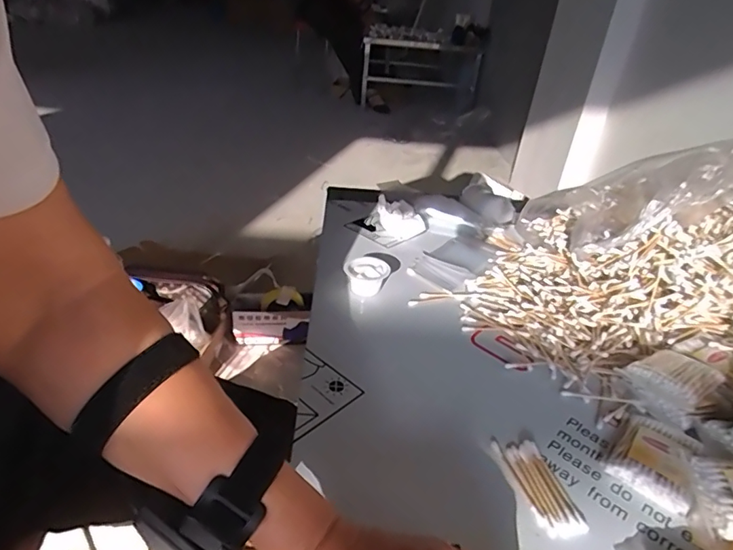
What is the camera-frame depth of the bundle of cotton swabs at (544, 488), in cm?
37.7
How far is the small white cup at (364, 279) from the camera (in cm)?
60.5
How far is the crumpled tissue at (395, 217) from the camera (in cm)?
74.3
